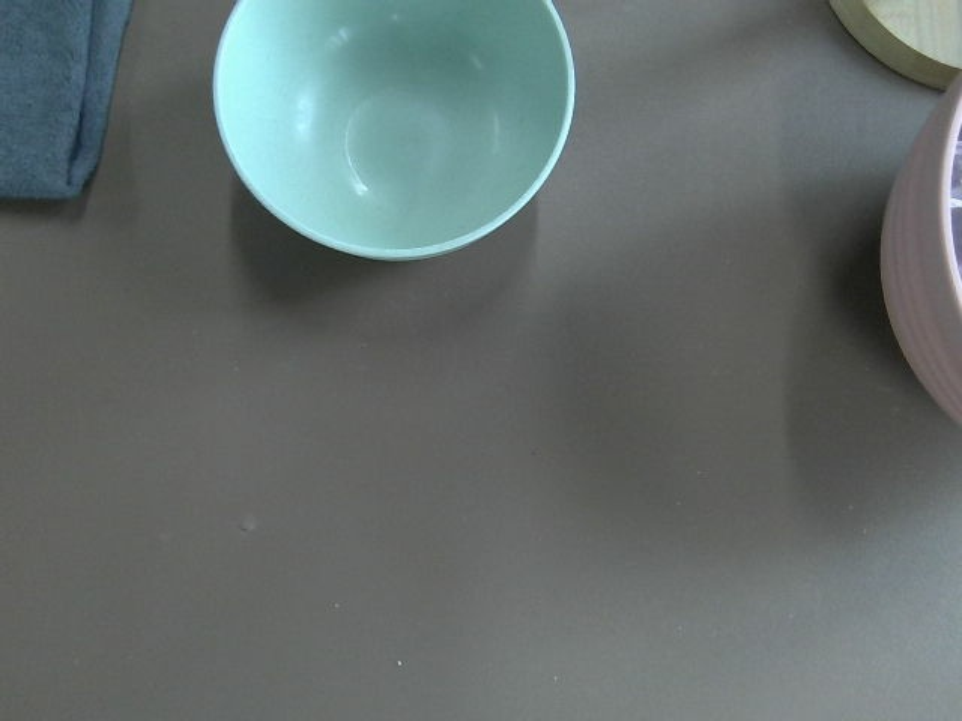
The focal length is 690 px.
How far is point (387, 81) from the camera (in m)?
0.307
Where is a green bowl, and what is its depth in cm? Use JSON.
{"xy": [396, 126], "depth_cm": 30.8}
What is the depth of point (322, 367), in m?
0.302
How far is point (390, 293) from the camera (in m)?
0.307
